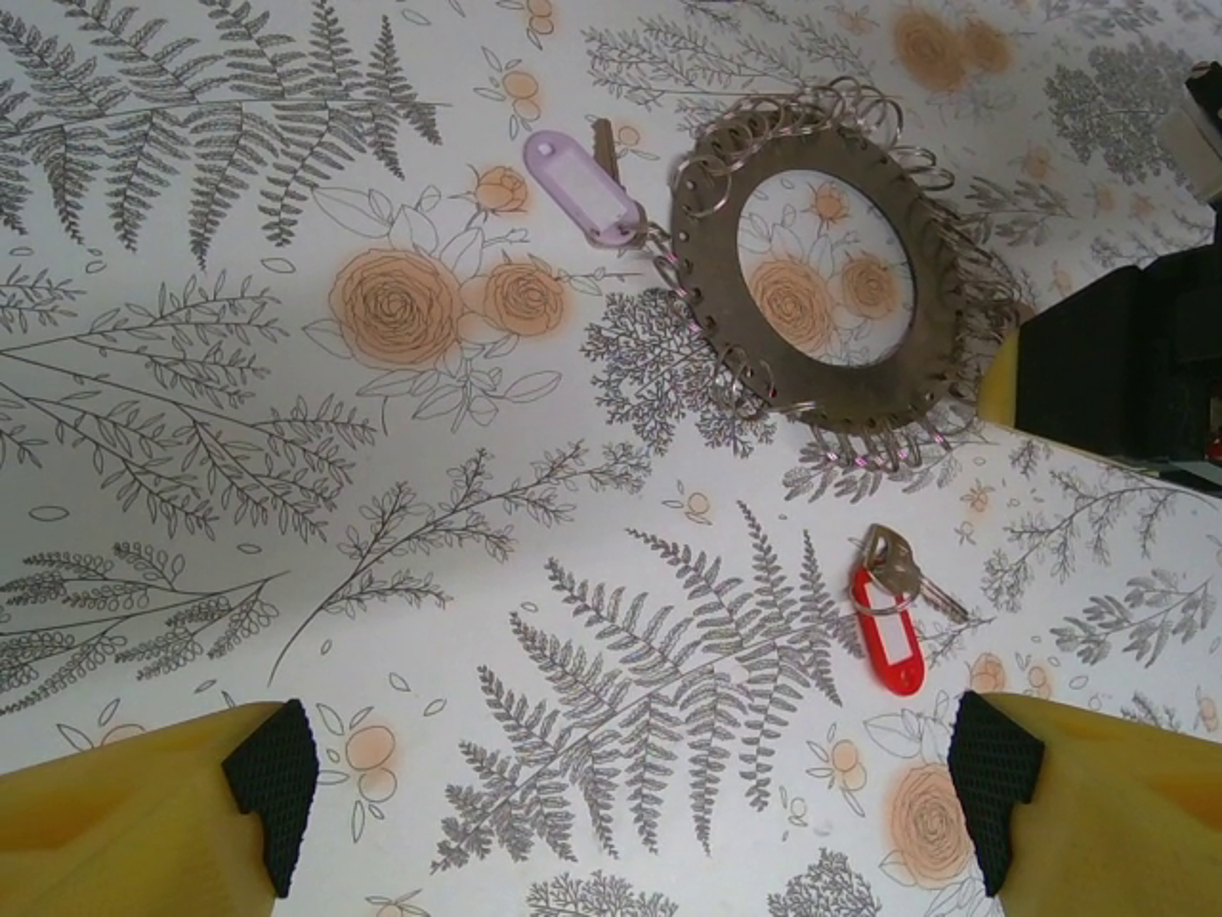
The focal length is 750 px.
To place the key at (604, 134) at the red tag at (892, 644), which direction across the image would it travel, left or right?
right

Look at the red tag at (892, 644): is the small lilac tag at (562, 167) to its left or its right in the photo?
left

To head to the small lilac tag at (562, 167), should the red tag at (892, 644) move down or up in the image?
up

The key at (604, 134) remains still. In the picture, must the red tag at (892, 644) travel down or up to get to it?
up

